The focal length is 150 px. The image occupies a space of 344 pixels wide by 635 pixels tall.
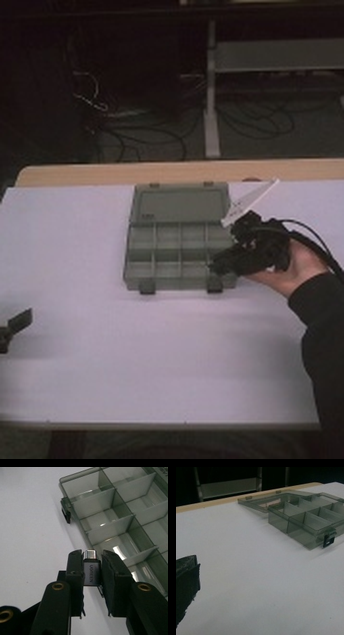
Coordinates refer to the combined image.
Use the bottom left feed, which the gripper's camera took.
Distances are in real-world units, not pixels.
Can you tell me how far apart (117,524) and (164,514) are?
0.080 metres

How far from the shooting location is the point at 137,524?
7.33 inches

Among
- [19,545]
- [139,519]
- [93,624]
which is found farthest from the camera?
[19,545]

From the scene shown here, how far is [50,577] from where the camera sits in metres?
0.203

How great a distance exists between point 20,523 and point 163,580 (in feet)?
0.716

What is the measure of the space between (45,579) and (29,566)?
30mm

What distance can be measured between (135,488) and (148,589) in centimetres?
19.6

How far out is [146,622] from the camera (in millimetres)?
52

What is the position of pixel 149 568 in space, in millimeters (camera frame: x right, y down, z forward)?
(84, 22, 199)

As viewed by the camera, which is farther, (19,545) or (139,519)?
(19,545)

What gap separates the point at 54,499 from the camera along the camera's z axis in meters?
0.256

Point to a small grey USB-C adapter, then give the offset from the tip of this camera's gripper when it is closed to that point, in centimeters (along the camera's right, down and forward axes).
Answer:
(91,570), offset (0.1, 0.3, -2.2)

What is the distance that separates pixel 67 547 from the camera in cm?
22.0

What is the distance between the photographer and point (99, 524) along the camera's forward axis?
231mm

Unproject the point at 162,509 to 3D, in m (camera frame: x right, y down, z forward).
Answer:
(0.103, -0.055, 0.205)

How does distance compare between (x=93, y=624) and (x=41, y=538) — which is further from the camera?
(x=41, y=538)

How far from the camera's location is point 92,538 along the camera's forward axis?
197mm

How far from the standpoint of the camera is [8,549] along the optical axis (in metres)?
0.222
